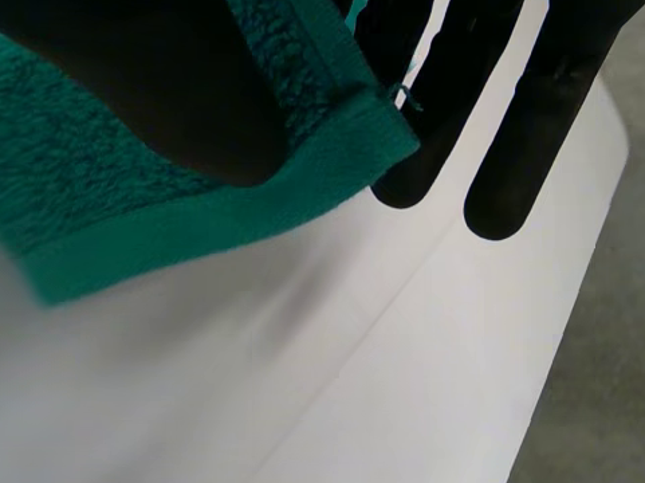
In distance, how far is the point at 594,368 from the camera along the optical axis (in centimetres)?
86.7

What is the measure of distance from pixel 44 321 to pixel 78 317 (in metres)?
0.010

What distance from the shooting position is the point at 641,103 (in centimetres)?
62.3

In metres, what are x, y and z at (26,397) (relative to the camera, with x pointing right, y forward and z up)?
(-0.092, 0.167, -0.049)

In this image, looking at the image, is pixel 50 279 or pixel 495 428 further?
pixel 495 428

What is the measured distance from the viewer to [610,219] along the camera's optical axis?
0.721 meters

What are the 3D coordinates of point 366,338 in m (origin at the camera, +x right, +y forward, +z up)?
(0.022, 0.263, -0.048)

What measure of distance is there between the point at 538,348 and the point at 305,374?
0.665ft

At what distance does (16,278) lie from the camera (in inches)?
6.83

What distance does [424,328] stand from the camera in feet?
0.960

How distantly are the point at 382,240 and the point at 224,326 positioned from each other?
0.359 feet

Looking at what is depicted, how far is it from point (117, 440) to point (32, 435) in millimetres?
26

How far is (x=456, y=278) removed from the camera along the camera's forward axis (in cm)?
32.3

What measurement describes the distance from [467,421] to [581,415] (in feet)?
2.552

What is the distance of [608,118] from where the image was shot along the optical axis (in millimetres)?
605

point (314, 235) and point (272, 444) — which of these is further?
point (314, 235)

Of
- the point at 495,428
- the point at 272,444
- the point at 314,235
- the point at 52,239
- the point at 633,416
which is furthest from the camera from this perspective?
the point at 633,416

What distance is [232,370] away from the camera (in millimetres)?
213

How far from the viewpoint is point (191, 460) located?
0.194 metres

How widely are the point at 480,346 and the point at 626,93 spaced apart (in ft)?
1.565

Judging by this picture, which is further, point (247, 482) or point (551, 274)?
point (551, 274)

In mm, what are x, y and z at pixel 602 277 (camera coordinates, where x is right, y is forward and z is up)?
(416, 773, -53)

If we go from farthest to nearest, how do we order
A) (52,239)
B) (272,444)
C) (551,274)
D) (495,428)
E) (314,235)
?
1. (551,274)
2. (495,428)
3. (314,235)
4. (272,444)
5. (52,239)
